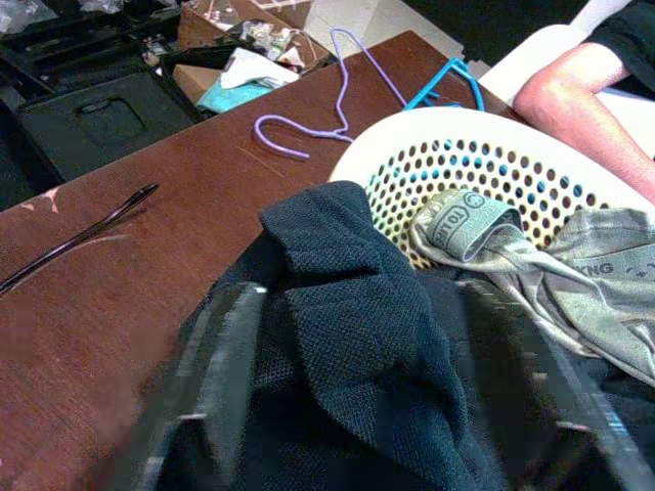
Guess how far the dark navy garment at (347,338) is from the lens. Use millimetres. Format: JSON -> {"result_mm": 116}
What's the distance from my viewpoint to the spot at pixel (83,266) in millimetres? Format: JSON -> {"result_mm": 266}
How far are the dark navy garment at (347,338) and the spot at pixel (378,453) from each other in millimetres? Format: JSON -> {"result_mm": 31}
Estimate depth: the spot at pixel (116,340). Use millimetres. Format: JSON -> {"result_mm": 246}
